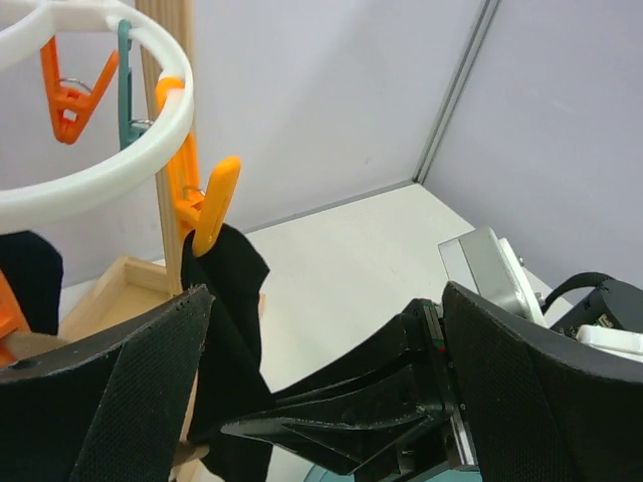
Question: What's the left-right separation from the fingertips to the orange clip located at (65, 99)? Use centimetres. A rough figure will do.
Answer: Something like 13 centimetres to the left.

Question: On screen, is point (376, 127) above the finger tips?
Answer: Yes.

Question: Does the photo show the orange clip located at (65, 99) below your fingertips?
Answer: No.

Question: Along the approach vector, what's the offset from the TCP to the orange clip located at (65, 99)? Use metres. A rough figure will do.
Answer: Around 0.10 metres forward.

